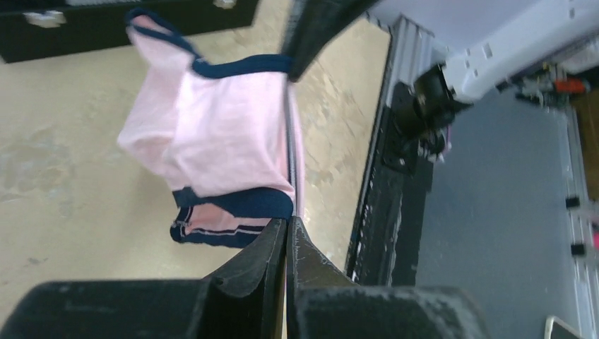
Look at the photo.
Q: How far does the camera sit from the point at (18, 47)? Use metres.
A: Around 0.37 m.
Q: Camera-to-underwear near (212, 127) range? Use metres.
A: Around 0.15 m.
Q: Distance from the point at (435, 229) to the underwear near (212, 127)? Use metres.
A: Around 0.50 m.
